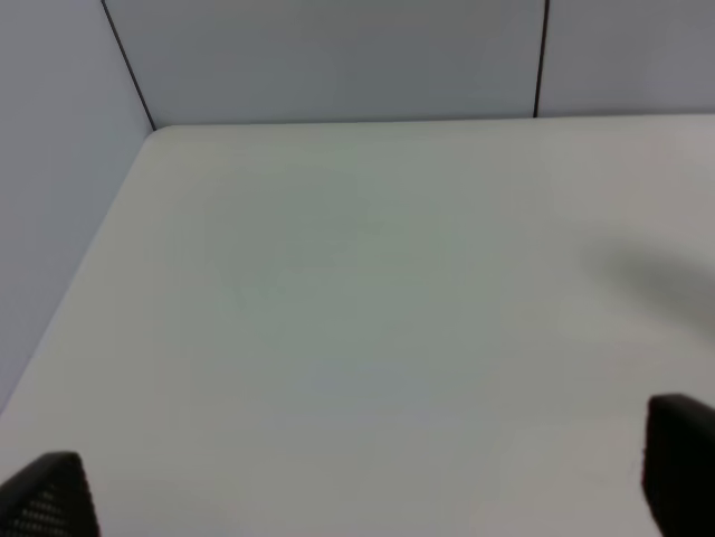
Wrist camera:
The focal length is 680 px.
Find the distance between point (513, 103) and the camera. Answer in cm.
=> Point (513, 103) sits about 71.9 cm away.
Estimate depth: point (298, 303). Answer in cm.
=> Point (298, 303) sits about 55.5 cm away.
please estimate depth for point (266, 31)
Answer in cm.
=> About 68.5 cm.
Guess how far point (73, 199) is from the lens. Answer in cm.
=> Depth: 60.8 cm.
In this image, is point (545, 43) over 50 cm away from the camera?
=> yes
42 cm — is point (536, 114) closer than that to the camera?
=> no
